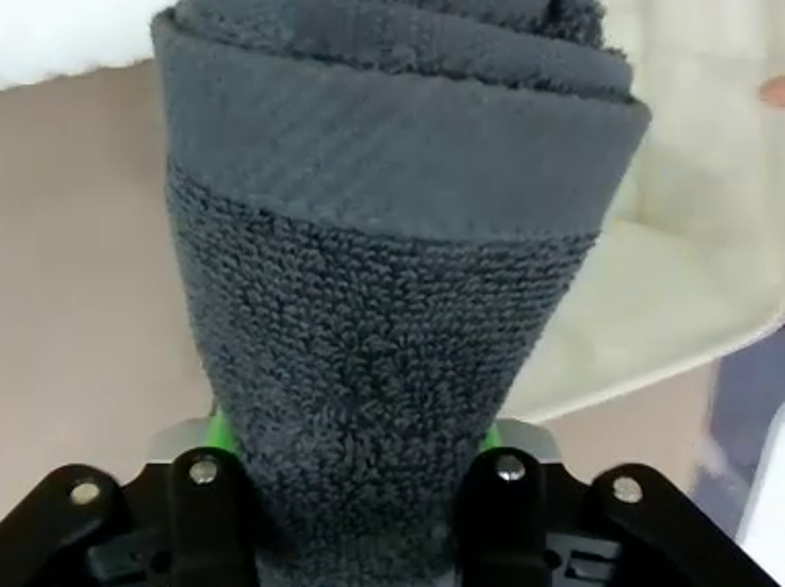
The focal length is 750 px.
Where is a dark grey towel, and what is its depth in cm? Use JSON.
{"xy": [408, 122], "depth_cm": 9.0}
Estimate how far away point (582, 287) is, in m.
0.397
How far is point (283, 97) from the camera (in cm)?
9.1
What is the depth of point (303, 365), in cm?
10.3
